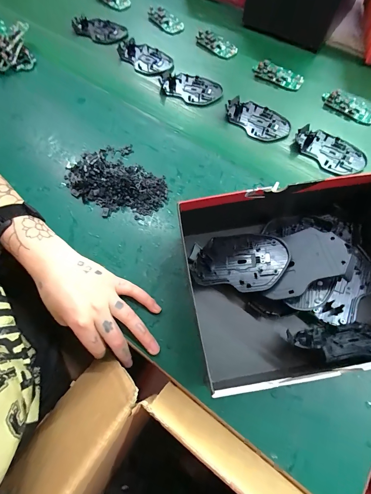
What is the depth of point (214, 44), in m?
0.531
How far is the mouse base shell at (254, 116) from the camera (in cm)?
45.4
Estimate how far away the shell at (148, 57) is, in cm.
52.2
